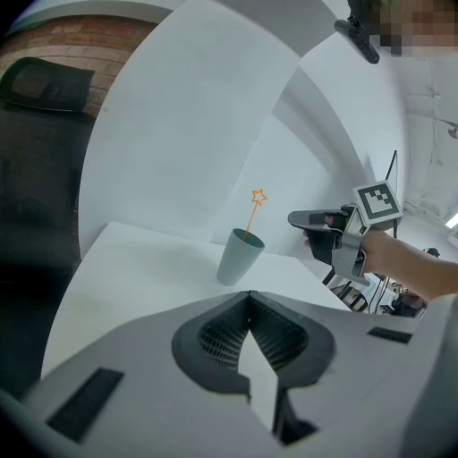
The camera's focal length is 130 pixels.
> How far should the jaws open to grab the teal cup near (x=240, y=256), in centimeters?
6.6 cm.
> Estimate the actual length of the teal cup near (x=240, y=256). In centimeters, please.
13.4 cm.
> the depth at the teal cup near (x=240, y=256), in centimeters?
25.9 cm.
